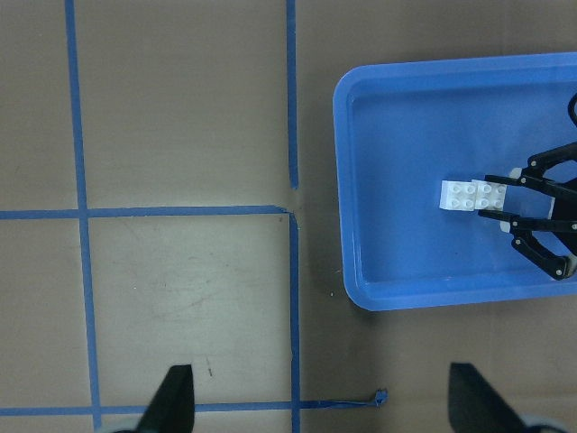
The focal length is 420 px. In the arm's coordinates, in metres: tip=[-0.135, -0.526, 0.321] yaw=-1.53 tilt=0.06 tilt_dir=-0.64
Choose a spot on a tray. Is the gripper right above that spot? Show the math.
Tray: pixel (421, 124)
Going straight down, the gripper lands at: (293, 248)
Offset right in the picture: about 0.149 m
Offset up in the picture: about 0.139 m
Picture right, in the arm's axes = (cos(yaw), sin(yaw)) = (cos(-1.53), sin(-1.53)) = (0.041, -0.999)
Picture up, in the arm's axes = (-sin(yaw), cos(yaw)) = (0.999, 0.041)
Move = offset right * picture right + offset up * picture up = 0.149 * (0.041, -0.999) + 0.139 * (0.999, 0.041) = (0.145, -0.143) m
Goal = tip + move = (-0.135, -0.526) + (0.145, -0.143) = (0.010, -0.669) m
Length of the move = sqrt(0.145^2 + (-0.143)^2) = 0.204 m
Lined up (within 0.02 m)? 0.204 >= 0.02, so no
